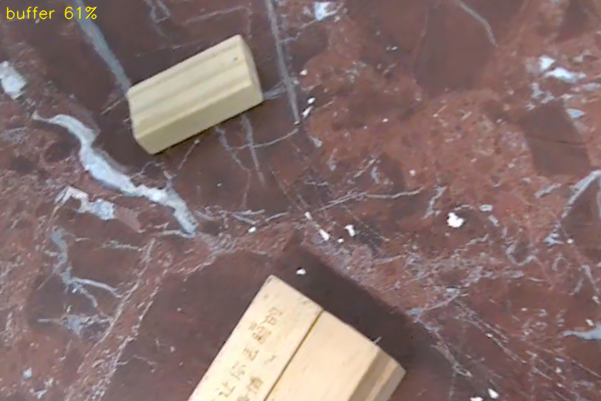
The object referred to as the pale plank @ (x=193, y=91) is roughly 6.3 cm long.
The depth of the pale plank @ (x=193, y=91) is 28.6 cm.
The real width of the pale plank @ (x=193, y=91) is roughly 3.3 cm.
